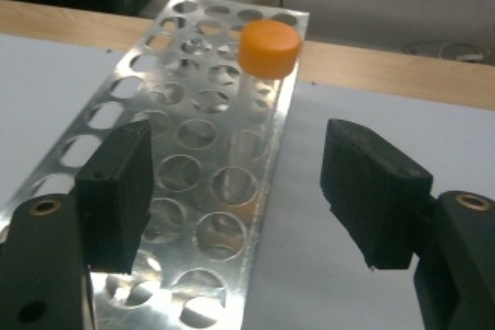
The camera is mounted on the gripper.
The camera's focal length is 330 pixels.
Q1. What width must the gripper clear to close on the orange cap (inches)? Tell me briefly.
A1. Roughly 0.8 inches.

